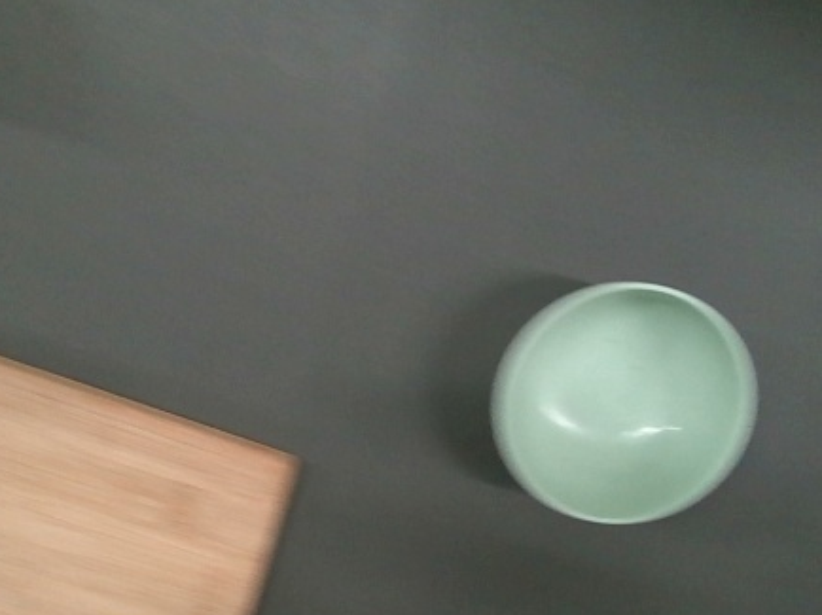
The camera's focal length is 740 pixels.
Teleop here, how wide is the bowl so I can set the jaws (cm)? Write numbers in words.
fourteen centimetres
